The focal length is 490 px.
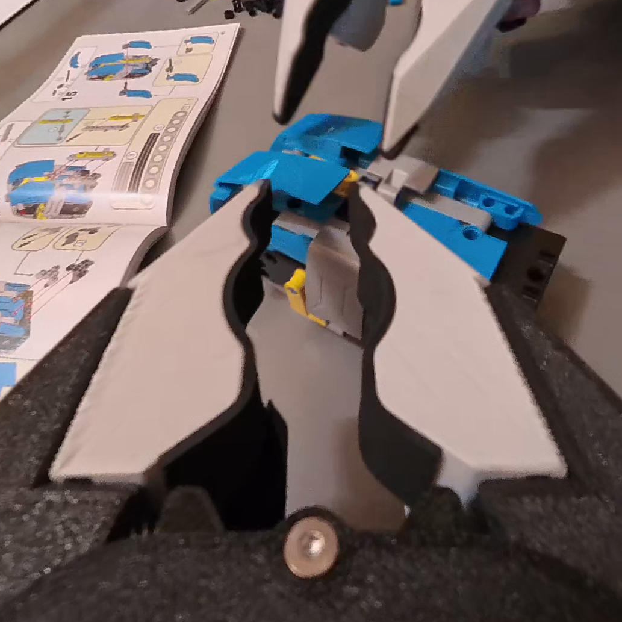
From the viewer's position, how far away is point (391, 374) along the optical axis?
79 mm

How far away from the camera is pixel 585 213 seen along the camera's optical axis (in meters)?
0.21

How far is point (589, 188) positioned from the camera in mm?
217

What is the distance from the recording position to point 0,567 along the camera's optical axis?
5.9cm

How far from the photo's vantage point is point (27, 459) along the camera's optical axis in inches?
2.70

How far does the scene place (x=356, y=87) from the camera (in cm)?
27.5

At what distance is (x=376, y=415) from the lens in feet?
0.25

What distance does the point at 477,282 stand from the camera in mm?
95

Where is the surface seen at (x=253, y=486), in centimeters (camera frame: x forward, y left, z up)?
(17.8, 1.9, -5.7)

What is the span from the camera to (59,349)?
0.08 metres
